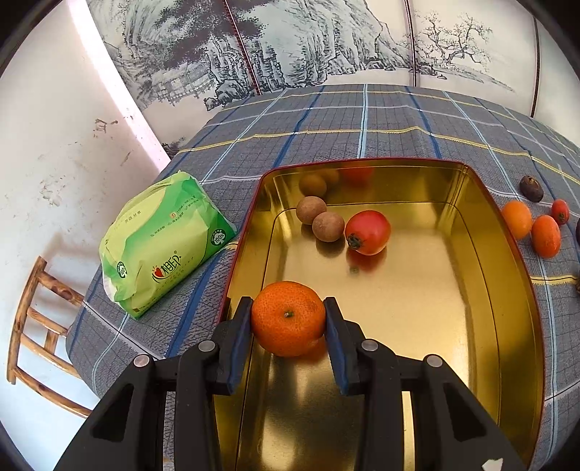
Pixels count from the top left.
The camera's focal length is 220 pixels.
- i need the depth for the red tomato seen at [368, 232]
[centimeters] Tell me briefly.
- It's about 14.3 centimetres away.
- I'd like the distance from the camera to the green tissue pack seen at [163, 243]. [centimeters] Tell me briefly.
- It's about 15.8 centimetres away.
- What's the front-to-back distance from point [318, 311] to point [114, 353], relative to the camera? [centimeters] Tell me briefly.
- Depth difference is 3.6 centimetres.
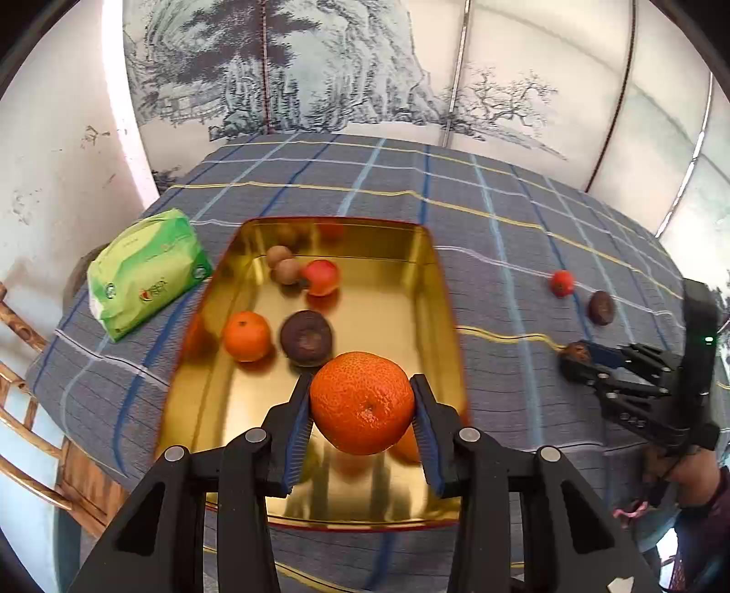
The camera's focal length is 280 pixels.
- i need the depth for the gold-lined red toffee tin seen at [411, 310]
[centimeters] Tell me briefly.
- It's about 24.7 centimetres away.
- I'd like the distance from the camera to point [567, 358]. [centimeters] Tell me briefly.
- It's about 20.4 centimetres away.
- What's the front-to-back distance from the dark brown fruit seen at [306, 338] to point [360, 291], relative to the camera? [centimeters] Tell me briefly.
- Depth difference is 6.4 centimetres.
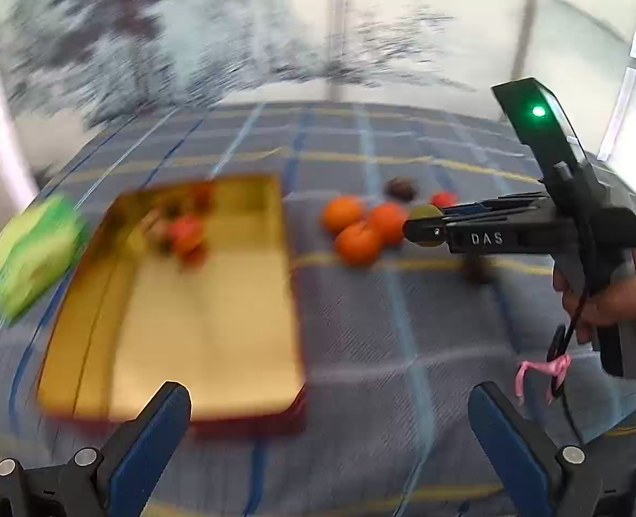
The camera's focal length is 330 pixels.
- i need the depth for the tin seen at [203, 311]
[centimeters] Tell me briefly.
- It's about 25.3 centimetres away.
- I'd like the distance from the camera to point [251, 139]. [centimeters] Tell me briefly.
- It's about 50.5 centimetres away.
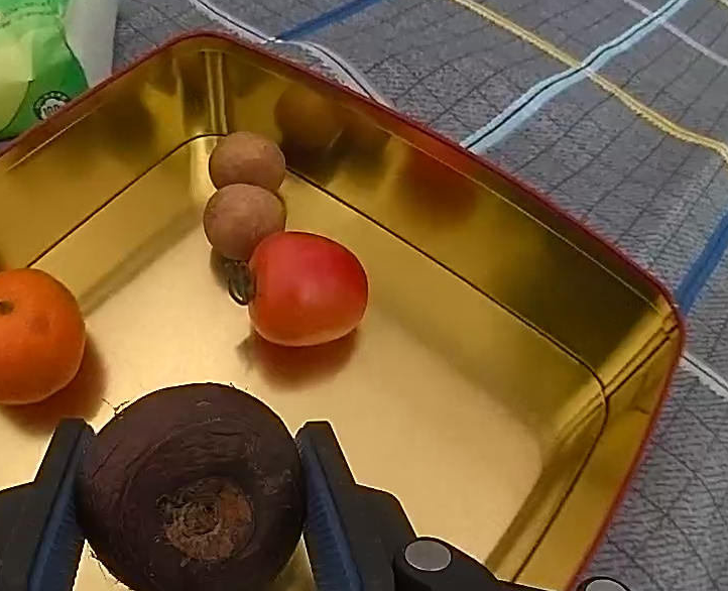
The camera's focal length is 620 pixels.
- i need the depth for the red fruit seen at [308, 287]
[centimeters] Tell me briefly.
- It's about 16.2 centimetres away.
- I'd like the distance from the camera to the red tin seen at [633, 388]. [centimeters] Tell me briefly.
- It's about 15.8 centimetres away.
